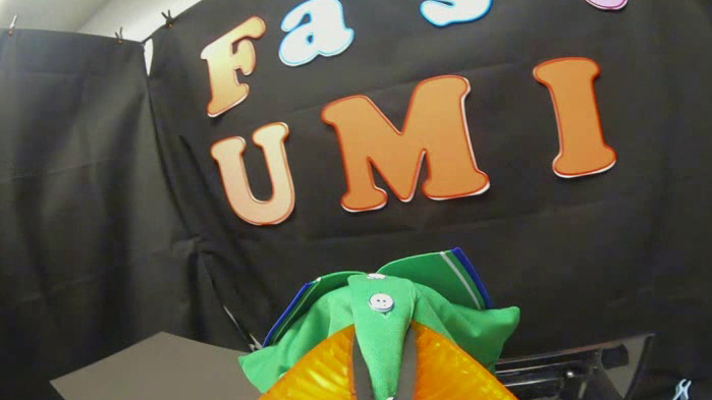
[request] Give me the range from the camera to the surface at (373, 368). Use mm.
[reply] about 102 millimeters
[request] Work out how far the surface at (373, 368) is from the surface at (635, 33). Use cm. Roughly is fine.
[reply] about 102 centimeters
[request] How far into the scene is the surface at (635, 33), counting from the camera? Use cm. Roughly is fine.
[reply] about 53 centimeters
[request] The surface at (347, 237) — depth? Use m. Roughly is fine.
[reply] about 0.92 meters
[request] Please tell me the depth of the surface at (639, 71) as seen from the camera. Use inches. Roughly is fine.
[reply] about 22 inches
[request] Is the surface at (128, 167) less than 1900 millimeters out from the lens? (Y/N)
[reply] Y
